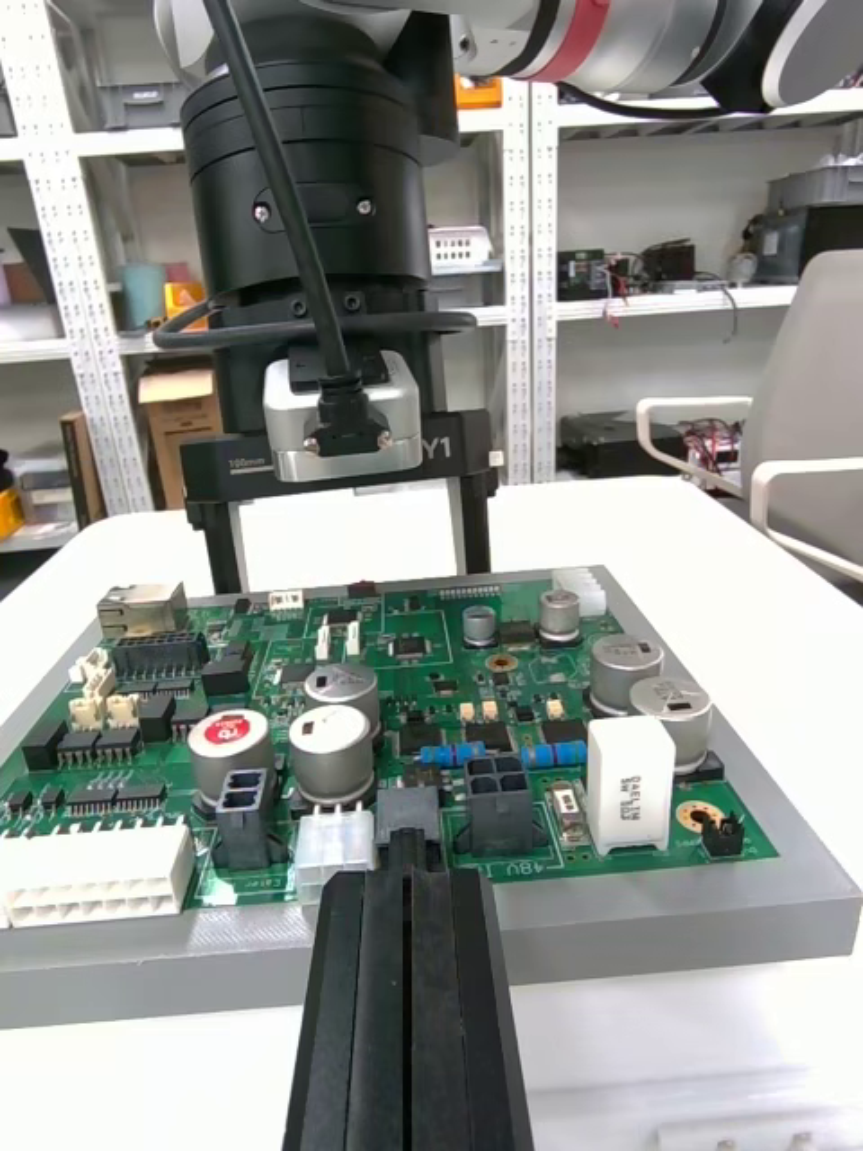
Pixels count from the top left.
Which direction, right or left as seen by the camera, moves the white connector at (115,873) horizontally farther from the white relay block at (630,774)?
left
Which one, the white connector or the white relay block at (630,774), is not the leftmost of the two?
the white relay block
